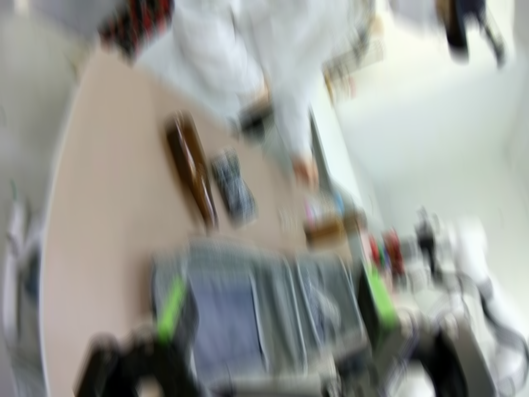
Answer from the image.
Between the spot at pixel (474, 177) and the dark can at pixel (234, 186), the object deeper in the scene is the spot at pixel (474, 177).
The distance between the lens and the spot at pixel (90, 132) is 0.38 metres.
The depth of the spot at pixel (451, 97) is 2.10 metres.
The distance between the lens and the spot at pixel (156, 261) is 0.40 metres.
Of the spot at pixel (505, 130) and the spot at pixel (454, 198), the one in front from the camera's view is the spot at pixel (505, 130).
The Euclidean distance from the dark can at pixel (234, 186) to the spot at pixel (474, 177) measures 3.24 metres.
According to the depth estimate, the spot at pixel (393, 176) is 3.14 metres from the camera.
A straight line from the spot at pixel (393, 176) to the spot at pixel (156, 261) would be 3.18 metres long.
